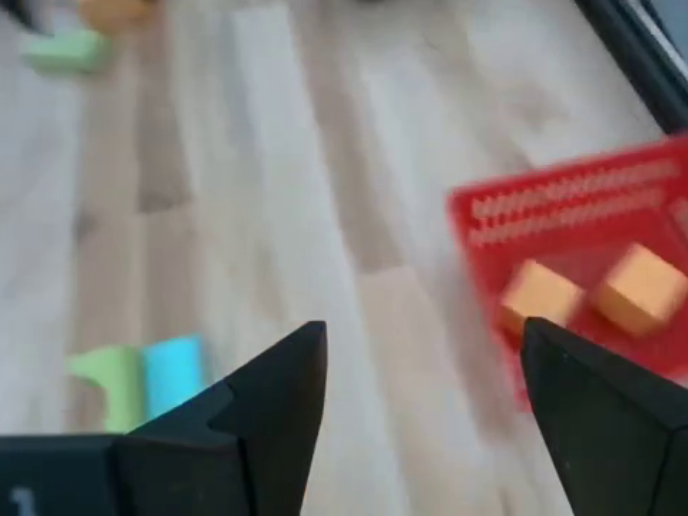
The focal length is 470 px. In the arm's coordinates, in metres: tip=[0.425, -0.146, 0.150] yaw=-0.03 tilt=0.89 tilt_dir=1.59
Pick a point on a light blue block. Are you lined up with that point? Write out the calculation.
Light blue block: pixel (172, 364)
Spot straight below the gripper: (419, 447)
Gap right in the picture ≈ -0.130 m
Gap up in the picture ≈ 0.040 m
Picture right, in the arm's axes = (cos(yaw), sin(yaw)) = (cos(-0.03), sin(-0.03)) = (1.000, -0.030)
Picture up, in the arm's axes = (-sin(yaw), cos(yaw)) = (0.030, 1.000)
Move = gap right * picture right + gap up * picture up = -0.130 * (1.000, -0.030) + 0.040 * (0.030, 1.000) = (-0.129, 0.044) m
New position = tip + move = (0.425, -0.146) + (-0.129, 0.044) = (0.296, -0.102) m
Distance to move = sqrt((-0.129)^2 + 0.044^2) = 0.136 m
Lined up (within 0.02 m)? 0.136 >= 0.02, so no
